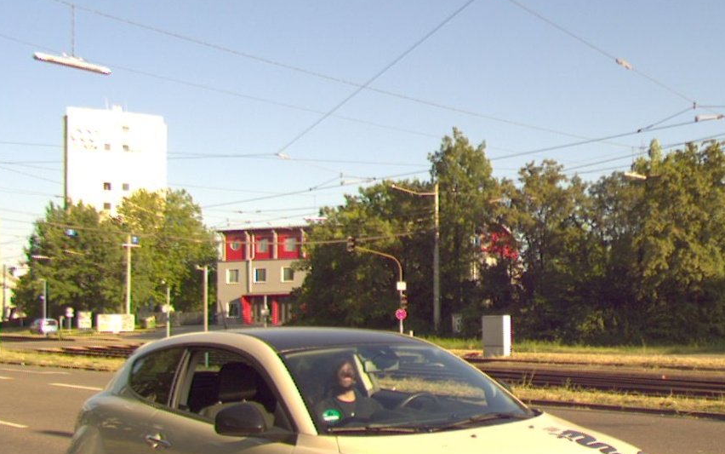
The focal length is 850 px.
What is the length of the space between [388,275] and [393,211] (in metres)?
4.91

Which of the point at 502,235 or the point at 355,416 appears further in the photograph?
the point at 502,235

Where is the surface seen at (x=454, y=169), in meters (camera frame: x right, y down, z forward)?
(6.56, -3.93, 59.53)

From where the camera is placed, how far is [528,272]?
59.7 metres

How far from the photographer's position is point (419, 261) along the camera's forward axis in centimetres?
6271

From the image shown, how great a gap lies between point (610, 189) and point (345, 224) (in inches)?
838

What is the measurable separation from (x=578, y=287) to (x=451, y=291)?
13363 millimetres

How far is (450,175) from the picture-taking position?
59656mm

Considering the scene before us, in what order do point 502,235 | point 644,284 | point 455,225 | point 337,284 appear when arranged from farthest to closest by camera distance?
1. point 337,284
2. point 455,225
3. point 502,235
4. point 644,284

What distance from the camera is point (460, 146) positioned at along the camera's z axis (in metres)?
61.2

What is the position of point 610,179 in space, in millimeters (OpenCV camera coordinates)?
(17315, -3386, 57829)

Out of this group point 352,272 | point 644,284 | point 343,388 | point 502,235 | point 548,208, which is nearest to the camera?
point 343,388

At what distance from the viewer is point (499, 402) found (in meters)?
4.61

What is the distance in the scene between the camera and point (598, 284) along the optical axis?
5000cm

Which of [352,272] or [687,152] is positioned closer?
[687,152]

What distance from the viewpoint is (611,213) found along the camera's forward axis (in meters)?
59.6

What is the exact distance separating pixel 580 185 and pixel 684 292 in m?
13.2

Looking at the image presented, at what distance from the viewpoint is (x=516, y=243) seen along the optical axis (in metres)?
53.1

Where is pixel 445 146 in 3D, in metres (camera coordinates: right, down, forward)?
(6.27, -5.81, 63.14)

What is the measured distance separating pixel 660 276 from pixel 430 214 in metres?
23.1

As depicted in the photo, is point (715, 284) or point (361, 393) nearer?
point (361, 393)

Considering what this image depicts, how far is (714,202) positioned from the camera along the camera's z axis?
43.9 m

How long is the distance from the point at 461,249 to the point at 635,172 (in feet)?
56.9
